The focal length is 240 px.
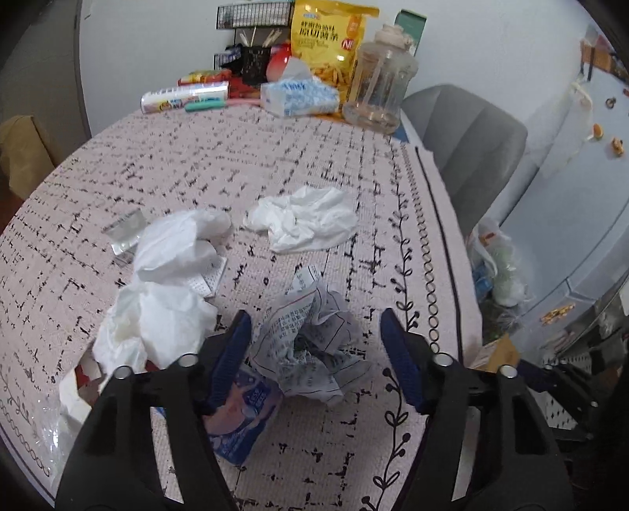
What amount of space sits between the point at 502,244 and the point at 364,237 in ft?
2.964

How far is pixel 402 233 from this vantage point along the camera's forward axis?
0.238 metres

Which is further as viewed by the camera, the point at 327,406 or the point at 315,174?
the point at 315,174

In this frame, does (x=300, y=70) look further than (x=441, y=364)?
Yes

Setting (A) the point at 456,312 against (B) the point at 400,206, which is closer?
(A) the point at 456,312

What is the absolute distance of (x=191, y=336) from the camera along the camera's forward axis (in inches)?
4.02

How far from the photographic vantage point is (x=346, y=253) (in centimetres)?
20.8

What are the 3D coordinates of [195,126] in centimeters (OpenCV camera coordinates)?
(-19.9, -21.5, 32.7)

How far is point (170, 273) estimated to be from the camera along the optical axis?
0.120 m

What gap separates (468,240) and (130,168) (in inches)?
44.06

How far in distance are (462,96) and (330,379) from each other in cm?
86.9

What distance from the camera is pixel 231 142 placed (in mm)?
303

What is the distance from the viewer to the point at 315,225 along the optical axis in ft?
0.601

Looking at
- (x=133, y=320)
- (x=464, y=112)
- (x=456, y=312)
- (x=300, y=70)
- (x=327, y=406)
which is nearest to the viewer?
(x=133, y=320)

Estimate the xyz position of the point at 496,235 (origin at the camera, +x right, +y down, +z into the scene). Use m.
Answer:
(0.770, -0.080, 0.813)

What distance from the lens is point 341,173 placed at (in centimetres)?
29.0

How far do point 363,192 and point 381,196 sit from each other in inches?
0.87

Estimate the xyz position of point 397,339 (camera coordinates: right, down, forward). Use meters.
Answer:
(0.035, 0.036, 0.094)

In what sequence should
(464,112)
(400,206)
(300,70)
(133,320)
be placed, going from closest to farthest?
(133,320)
(400,206)
(300,70)
(464,112)

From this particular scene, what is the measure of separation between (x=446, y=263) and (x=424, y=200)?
10.6 centimetres

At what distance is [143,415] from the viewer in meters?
0.048

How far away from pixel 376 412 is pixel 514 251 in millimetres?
978

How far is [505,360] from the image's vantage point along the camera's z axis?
0.117 metres
